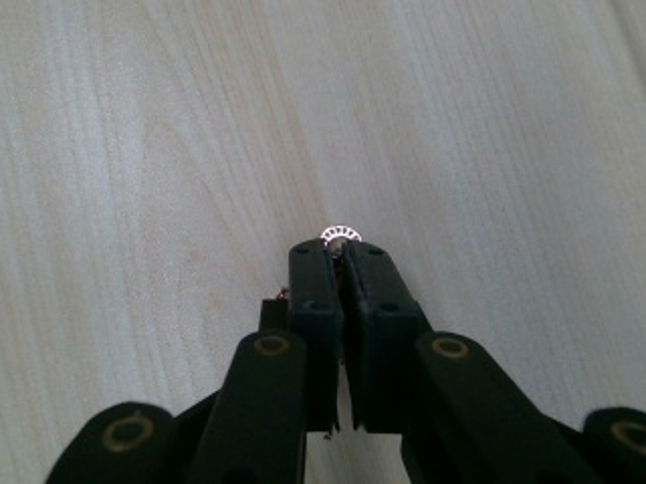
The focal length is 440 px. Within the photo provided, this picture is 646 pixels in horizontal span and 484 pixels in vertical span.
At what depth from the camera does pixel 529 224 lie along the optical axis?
117mm

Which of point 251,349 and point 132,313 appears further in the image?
point 132,313

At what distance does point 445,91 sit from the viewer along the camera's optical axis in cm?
11.8

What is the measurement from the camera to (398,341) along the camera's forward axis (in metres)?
0.073

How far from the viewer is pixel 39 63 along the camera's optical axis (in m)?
0.115

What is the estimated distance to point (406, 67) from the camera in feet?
0.388

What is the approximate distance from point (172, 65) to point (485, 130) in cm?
8.5

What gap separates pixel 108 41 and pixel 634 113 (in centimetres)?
14.1

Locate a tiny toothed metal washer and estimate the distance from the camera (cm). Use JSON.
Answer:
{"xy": [342, 234], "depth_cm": 11.6}

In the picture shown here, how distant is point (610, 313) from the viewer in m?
0.116

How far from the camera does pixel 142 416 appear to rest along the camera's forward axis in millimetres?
55

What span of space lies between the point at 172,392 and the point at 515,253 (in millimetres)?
96

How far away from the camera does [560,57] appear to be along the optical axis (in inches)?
4.70

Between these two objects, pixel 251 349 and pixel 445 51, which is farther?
pixel 445 51

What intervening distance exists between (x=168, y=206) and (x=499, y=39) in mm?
98

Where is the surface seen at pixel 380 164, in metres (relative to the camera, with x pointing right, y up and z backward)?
(0.015, 0.020, -0.117)

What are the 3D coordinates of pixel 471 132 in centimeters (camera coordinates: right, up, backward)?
(3.9, 2.9, -11.8)

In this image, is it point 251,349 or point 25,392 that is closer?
point 251,349
